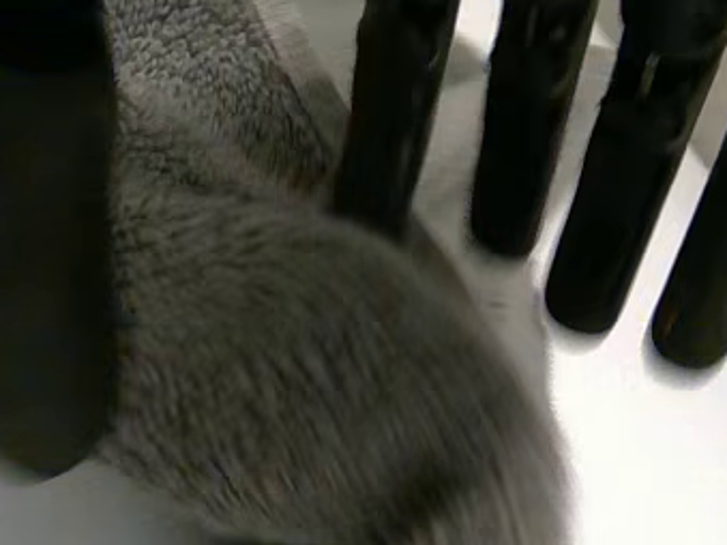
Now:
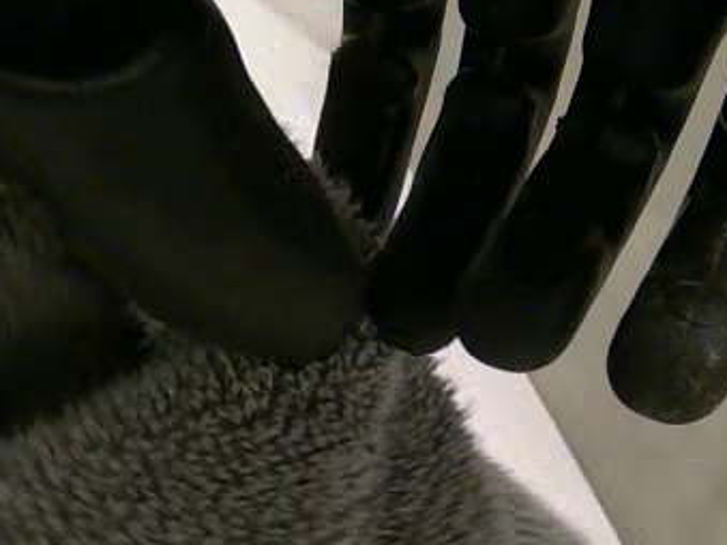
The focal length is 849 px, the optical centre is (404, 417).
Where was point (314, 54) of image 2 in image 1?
out of view
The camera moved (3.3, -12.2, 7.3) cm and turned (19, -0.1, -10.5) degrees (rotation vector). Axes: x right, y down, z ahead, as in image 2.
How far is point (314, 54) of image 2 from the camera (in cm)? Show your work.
In image 1: out of view, so can't triangulate
Depth by eye ≈ 81.5 cm
